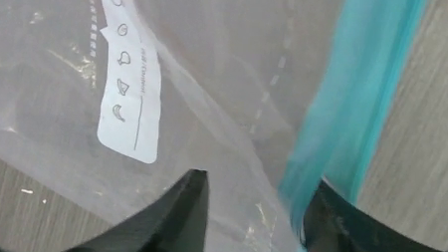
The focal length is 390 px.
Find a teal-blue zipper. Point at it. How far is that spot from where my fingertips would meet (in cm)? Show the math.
Where the fingertips would meet: at (253, 181), depth ≈ 14.9 cm
Teal-blue zipper: at (381, 62), depth ≈ 21.7 cm
Ahead = object depth - fingertip depth = 21.7 - 14.9 = 6.8 cm
Right of the fingertips ≈ 7.0 cm
Down from the fingertips ≈ -5.8 cm
Distance = √(ahead² + right² + down²) = √(6.8² + 7.0² + (-5.8)²) = 11.4 cm
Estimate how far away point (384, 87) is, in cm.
22.0
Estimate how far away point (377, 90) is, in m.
0.220
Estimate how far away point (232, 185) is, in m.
0.253
